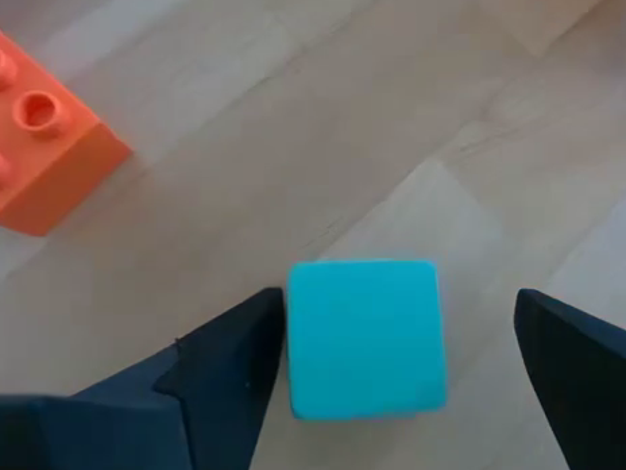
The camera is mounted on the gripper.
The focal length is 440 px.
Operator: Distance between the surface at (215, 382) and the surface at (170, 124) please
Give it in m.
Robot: Approximately 0.069 m.
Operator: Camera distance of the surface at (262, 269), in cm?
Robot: That's 10.7 cm.
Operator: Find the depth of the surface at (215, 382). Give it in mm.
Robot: I'd say 70 mm.
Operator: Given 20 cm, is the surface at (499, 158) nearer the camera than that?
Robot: Yes
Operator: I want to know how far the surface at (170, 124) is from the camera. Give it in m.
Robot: 0.112 m, roughly.
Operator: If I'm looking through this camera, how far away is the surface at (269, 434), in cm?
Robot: Somewhere near 10.0 cm.
